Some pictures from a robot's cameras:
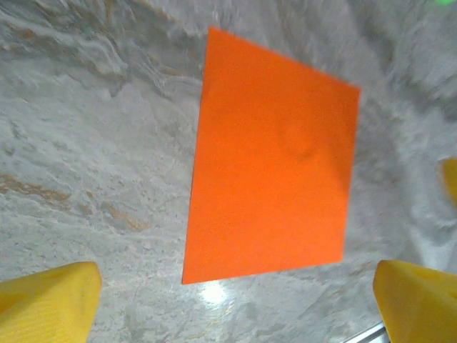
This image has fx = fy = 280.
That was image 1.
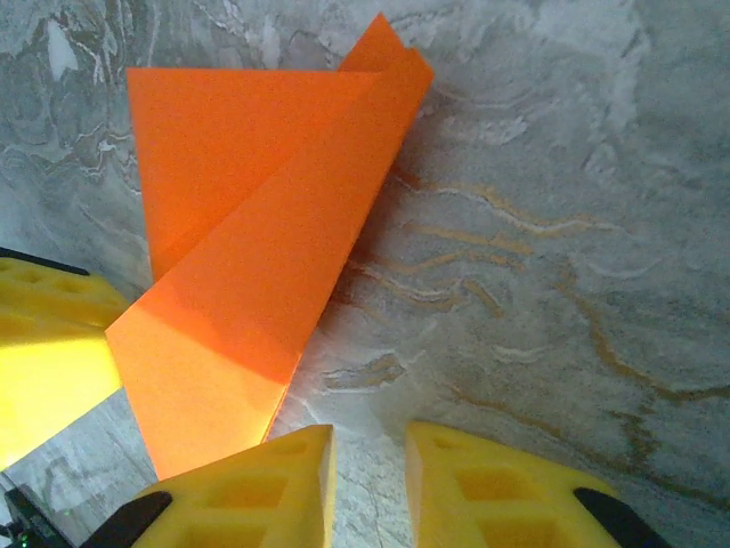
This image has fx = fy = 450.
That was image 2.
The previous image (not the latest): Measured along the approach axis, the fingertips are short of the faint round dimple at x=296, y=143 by 7.2 inches.
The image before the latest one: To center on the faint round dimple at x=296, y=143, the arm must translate right.
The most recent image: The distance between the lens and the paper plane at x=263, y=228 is 3.1 inches.
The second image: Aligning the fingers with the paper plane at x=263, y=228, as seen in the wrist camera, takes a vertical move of 1.8 inches up.
